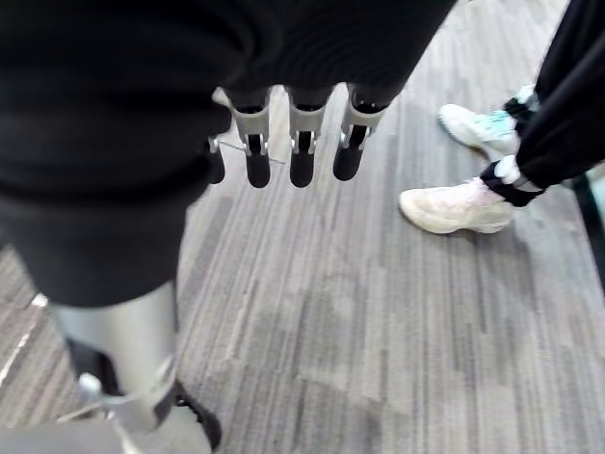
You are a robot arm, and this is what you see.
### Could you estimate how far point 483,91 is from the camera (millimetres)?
1069mm

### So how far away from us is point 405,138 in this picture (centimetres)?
86.2cm

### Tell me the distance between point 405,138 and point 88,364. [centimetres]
90.5cm

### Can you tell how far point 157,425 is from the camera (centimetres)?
8.9cm

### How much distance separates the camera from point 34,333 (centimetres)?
45.4cm

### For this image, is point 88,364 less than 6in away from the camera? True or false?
true

